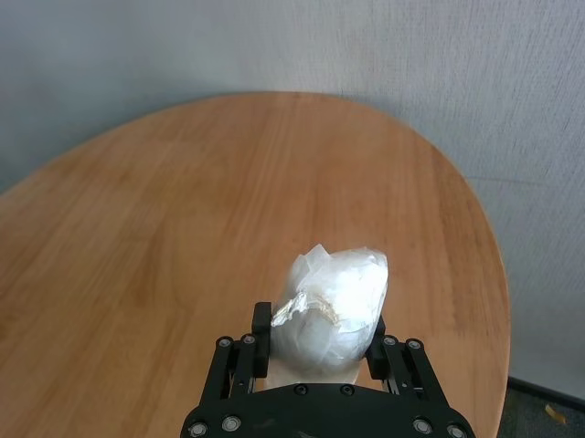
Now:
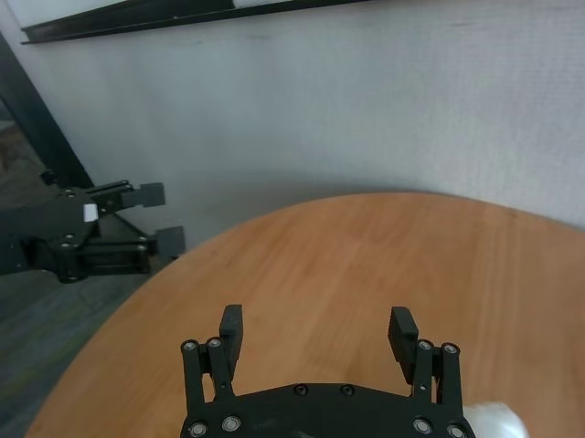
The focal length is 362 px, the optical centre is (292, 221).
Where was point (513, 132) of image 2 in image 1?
[274, 20]
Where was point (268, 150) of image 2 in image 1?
[93, 84]
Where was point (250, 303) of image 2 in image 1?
[71, 213]
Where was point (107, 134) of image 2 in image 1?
out of view
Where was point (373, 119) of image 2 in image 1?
[170, 30]
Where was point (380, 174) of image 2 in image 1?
[195, 86]
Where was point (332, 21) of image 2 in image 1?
out of view
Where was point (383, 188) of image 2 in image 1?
[202, 99]
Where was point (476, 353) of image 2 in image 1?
[251, 199]
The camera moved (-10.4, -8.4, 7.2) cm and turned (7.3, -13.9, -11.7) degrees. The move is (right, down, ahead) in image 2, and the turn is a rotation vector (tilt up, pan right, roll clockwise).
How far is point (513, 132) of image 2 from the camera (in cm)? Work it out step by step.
Same point in image 1: (274, 20)
Lens distortion: small
Without the rotation = (274, 20) rotated by (-7.3, 13.9, 11.7) degrees = (396, 81)
Shift in x = 396 - 513 = -117 px
Pixels from centre = 396 - 292 = 104 px
Depth = (focal length × move right - pixels from centre × move ahead) / shift = (362 × (-10.4) - 104 × 7.2) / (-117) = (-3764.8 - 748.8) / (-117) = -4513.6 / (-117) = 38.6 cm
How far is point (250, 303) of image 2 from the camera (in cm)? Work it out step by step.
Same point in image 1: (71, 213)
Lens distortion: small
Without the rotation = (71, 213) rotated by (-7.3, 13.9, 11.7) degrees = (179, 226)
Shift in y = 226 - 303 = -77 px
Pixels from centre = 226 - 221 = 5 px
Depth = (focal length × move down - pixels from centre × move ahead) / shift = (362 × (-8.4) - 5 × 7.2) / (-77) = (-3040.8 - 36) / (-77) = -3076.8 / (-77) = 40.0 cm
